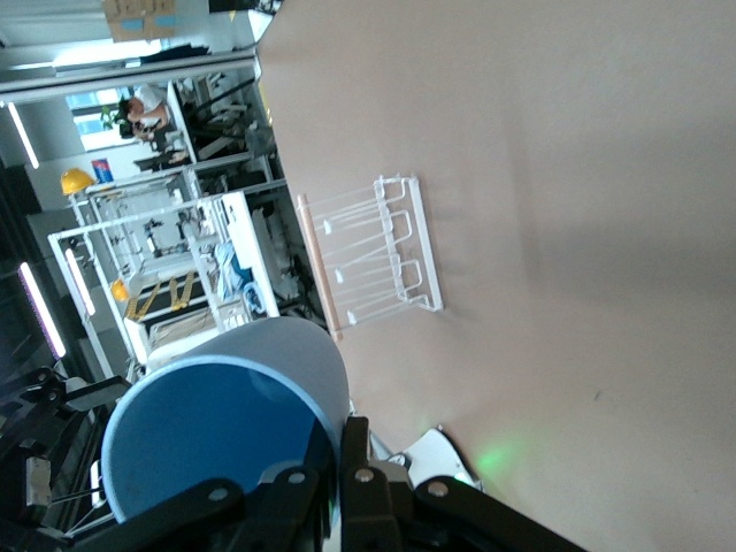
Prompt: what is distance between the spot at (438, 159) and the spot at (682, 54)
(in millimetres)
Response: Straight line: 347 mm.

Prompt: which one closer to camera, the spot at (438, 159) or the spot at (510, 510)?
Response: The spot at (510, 510) is the nearer one.

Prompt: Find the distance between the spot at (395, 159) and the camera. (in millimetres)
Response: I'd say 763 mm.

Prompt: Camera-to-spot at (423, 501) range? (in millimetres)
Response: 107 mm.

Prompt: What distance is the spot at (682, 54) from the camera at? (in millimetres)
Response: Its depth is about 328 mm.

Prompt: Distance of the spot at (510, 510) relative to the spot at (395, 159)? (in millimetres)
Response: Best guess: 709 mm.

